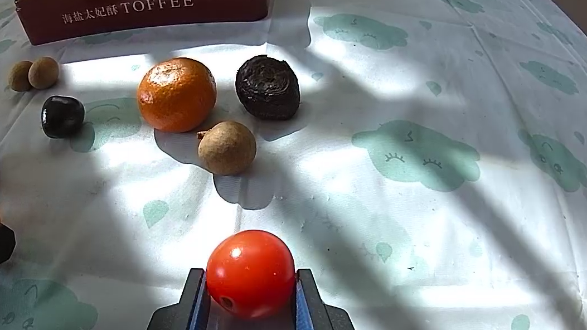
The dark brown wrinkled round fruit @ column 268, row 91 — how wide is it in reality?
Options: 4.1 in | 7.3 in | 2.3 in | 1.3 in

1.3 in

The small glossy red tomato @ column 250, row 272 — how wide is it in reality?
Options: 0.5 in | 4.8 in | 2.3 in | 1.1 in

1.1 in

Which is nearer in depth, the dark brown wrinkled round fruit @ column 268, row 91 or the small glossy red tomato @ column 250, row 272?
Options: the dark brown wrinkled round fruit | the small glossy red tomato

the small glossy red tomato

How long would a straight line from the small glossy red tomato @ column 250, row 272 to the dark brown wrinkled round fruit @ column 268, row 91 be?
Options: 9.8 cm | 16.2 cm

9.8 cm

